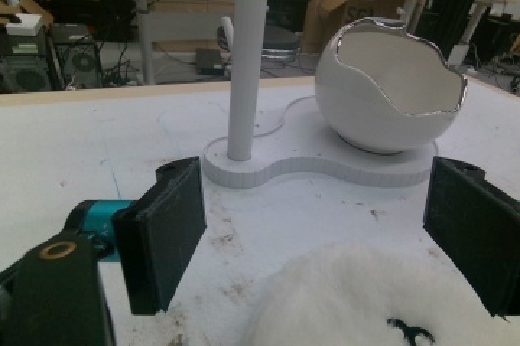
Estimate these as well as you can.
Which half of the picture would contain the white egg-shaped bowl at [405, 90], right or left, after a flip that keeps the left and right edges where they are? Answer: Right
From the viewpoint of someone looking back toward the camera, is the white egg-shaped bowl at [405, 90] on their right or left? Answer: Left
